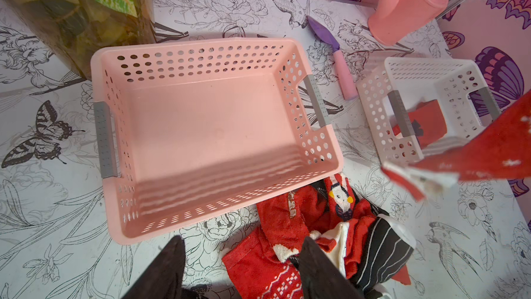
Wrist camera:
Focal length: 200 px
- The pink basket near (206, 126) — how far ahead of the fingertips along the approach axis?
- 0.235 m
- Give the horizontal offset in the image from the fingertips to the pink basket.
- 0.060 m left
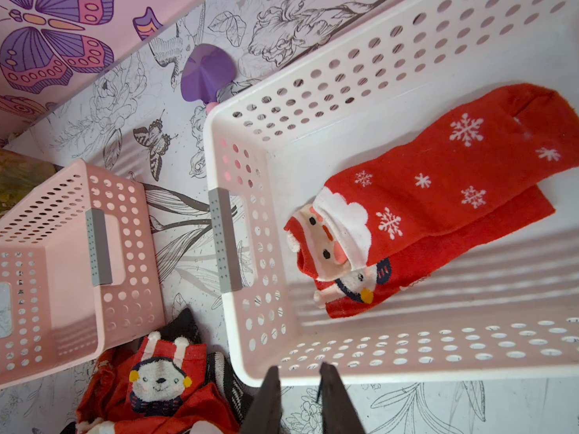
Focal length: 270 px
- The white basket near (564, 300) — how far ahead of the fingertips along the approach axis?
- 0.084 m
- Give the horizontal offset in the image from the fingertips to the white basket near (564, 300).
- 0.184 m right
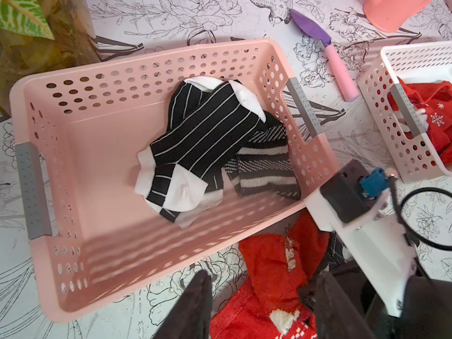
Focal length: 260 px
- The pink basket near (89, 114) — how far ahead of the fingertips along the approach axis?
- 0.241 m
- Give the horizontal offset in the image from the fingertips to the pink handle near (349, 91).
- 0.146 m right
